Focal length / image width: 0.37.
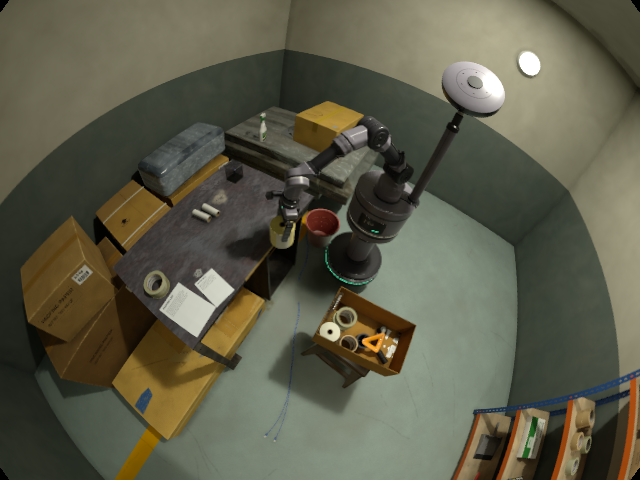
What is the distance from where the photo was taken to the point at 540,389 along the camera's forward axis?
3.459 feet

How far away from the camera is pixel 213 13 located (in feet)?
3.779

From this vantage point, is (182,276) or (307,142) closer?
(182,276)

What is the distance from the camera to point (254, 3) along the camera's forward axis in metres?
1.376

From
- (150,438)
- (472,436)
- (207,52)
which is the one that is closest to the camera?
(150,438)

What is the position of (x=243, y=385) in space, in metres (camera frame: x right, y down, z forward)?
(-0.497, 0.945, 1.282)

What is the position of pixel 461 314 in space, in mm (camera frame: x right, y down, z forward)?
(1295, 682, 1825)

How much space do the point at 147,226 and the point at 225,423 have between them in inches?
52.68

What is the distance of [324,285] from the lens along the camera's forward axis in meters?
1.811

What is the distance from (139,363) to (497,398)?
2.827m

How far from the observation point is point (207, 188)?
120.5cm

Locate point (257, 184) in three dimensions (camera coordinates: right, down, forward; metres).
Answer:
(-0.352, -0.313, 1.277)

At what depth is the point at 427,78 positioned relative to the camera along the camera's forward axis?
1.817 m

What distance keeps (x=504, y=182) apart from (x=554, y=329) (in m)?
1.689

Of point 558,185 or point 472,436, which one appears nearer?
point 472,436

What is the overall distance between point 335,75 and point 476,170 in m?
1.940

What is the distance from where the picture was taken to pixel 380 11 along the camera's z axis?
1.487 meters

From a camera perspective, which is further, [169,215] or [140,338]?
[140,338]

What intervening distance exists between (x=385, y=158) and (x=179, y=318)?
106.1 centimetres

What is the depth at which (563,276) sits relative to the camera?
1399 millimetres

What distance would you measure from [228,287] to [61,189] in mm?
1445

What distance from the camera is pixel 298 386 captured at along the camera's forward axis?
1.342 m

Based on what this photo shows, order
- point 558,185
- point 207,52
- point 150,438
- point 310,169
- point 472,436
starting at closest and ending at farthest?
point 310,169 < point 150,438 < point 472,436 < point 207,52 < point 558,185
